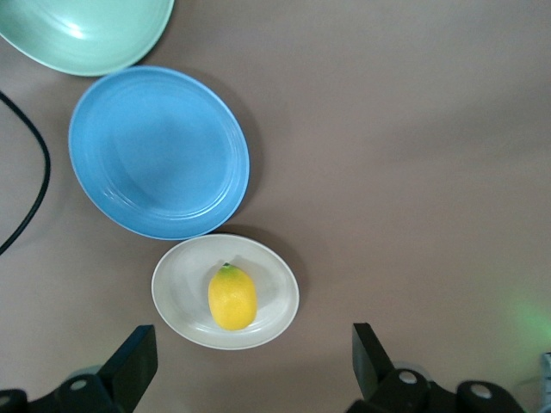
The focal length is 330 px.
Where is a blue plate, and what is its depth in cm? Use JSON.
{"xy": [159, 154], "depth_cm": 37.9}
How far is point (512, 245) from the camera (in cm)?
42.5
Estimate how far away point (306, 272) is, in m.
0.452
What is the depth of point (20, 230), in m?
0.421
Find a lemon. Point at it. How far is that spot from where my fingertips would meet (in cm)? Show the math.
Where the fingertips would meet: at (255, 329), depth ≈ 16.4 cm
Lemon: at (232, 292), depth ≈ 40.2 cm
Forward = object depth - fingertip depth = 40.2 - 16.4 = 23.8 cm
Right of the fingertips ≈ -4.3 cm
Down from the fingertips ≈ 4.3 cm
Straight-line distance = √(forward² + right² + down²) = √(23.8² + (-4.3)² + 4.3²) = 24.6 cm
